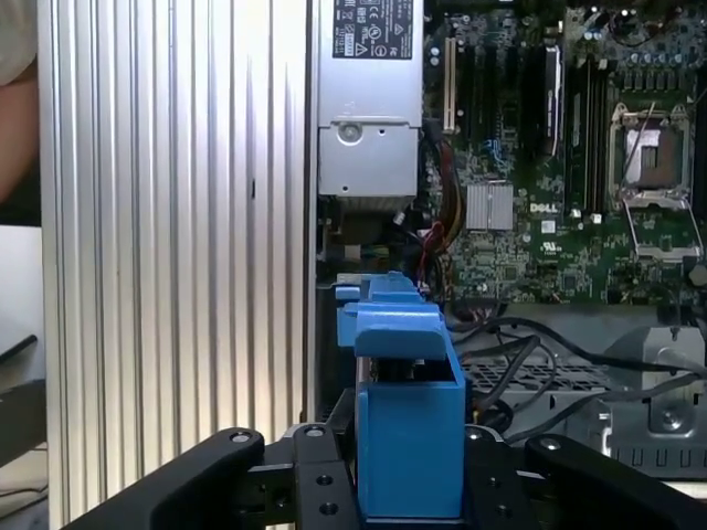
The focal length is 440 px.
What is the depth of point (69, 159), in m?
0.436
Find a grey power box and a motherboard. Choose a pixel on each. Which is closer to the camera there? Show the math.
Grey power box: at (369, 38), depth ~ 27.3 cm
Motherboard: at (604, 165), depth ~ 41.4 cm
Comparison: 27.3 < 41.4
Closer to the camera: grey power box
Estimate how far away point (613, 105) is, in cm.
41.5
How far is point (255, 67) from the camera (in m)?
0.437
